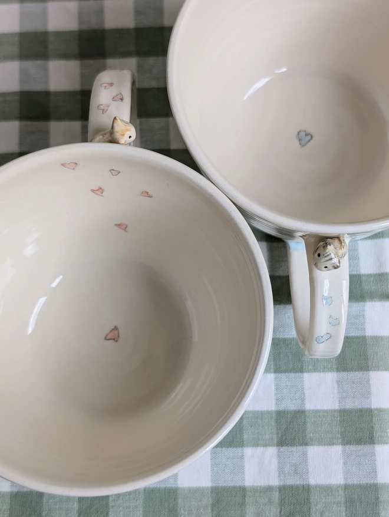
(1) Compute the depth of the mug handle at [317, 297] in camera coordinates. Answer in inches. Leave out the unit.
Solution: 11.5
